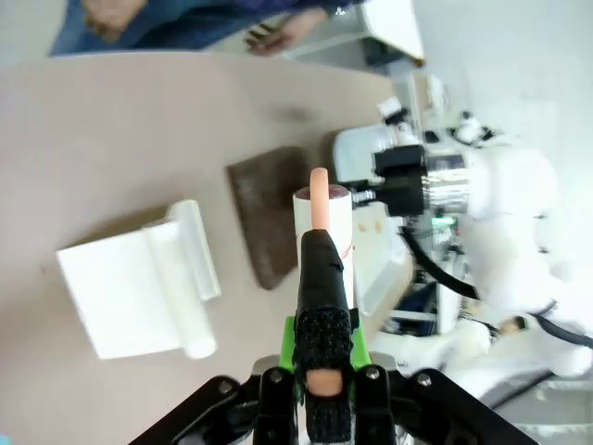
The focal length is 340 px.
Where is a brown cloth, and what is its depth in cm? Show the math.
Pixel: (264, 181)
Opposite edges: (264, 153), (294, 267)
Apparent size = sqrt((294 - 264)^2 + (267 - 153)^2) = 118 px
Actual size: about 16.0 cm
Distance from the camera = focal length * actual size / apparent size = 340 * 16.0 / 118 = 46.1 cm
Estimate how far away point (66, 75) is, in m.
0.218
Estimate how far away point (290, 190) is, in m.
0.465
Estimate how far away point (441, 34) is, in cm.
280.0
